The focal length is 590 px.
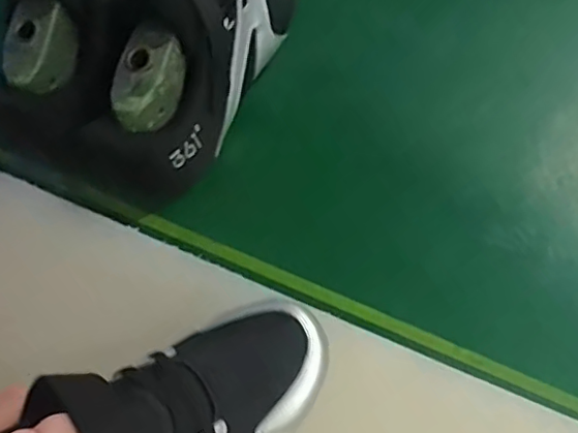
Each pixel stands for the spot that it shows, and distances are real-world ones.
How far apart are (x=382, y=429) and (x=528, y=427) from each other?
0.333 ft

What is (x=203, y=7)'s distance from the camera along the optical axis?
17.08 inches

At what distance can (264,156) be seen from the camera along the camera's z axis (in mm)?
522

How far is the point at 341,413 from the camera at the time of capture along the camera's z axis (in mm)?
401

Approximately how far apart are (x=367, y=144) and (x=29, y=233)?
0.29m

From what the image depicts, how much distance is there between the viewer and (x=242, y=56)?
0.47 meters

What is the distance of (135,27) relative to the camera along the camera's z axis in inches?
16.30

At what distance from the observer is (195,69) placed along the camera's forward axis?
0.43 metres

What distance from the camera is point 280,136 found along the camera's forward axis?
0.52 meters

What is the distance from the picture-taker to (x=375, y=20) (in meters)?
0.53

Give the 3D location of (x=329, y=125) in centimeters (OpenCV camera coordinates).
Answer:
(3.7, -7.4, 53.5)

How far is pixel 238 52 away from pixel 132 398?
27.2 cm

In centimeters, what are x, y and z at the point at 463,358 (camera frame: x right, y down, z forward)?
(13.0, 10.5, 42.0)

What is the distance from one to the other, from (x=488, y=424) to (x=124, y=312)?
26.2 cm

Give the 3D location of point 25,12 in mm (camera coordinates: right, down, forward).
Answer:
(-168, -126, 430)

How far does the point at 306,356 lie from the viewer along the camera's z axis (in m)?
0.34
